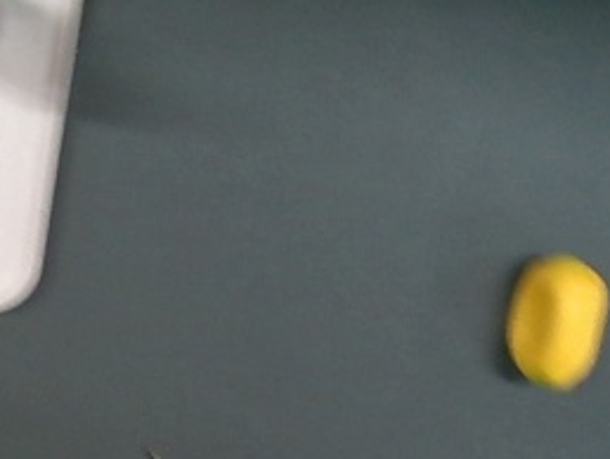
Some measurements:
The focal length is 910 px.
3D dist the spot at pixel <81, 412> to the spot at pixel <589, 450> = 13.7 in
3D distance between the spot at pixel <62, 344> and the spot at pixel <79, 69> = 6.6 in
lens-to-spot at pixel <604, 382> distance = 25.2 in
